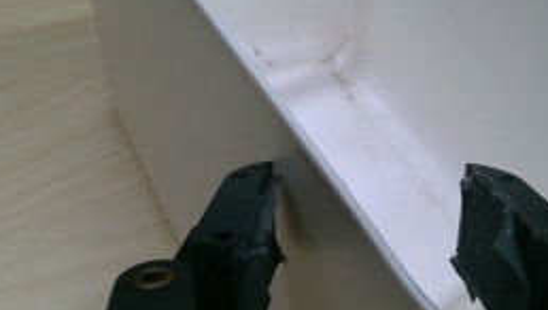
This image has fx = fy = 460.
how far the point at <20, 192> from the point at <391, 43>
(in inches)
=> 9.0 inches
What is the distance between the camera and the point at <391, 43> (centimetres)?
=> 30.0 centimetres
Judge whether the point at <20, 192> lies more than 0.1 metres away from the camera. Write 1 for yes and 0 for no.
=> 1
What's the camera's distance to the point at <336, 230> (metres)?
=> 0.089 metres
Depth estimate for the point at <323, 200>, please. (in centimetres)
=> 9.0 centimetres
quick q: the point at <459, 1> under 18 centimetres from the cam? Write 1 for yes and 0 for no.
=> 0
